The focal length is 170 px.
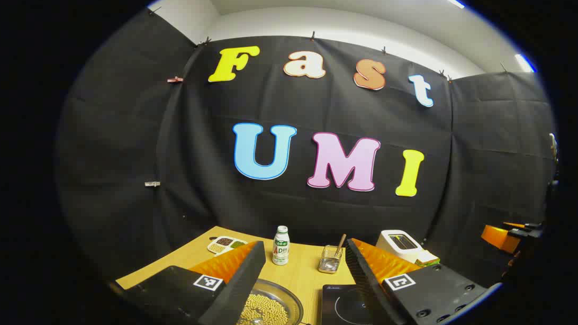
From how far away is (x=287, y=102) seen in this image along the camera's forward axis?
0.839 metres

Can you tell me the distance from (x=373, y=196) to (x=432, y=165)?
0.445 metres

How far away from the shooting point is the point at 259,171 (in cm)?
83.2

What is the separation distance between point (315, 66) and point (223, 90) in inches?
22.02

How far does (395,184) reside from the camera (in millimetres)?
761

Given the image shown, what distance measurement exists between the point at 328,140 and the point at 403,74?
0.733 meters

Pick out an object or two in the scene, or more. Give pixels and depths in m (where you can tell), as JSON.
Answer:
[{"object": "cooktop", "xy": [347, 309]}, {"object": "clear holder", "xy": [332, 259]}, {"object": "pot", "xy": [267, 312]}, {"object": "wooden table", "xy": [306, 274], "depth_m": 0.508}, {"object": "small white bottle", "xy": [281, 246], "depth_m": 0.566}]

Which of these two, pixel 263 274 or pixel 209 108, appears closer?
pixel 263 274

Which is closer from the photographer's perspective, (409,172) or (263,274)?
(263,274)

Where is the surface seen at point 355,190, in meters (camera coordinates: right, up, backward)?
(0.329, -0.160, -0.780)

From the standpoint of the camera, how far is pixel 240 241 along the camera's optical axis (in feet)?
2.314

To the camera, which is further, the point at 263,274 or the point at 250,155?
the point at 250,155

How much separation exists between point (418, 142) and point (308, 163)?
64.0 cm

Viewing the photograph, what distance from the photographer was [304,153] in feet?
2.692

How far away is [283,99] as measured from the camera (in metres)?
0.841

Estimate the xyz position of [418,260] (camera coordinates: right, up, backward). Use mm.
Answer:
(513, -457, -421)

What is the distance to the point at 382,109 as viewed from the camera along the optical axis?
77.2cm

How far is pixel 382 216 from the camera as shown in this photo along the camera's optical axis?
756 mm
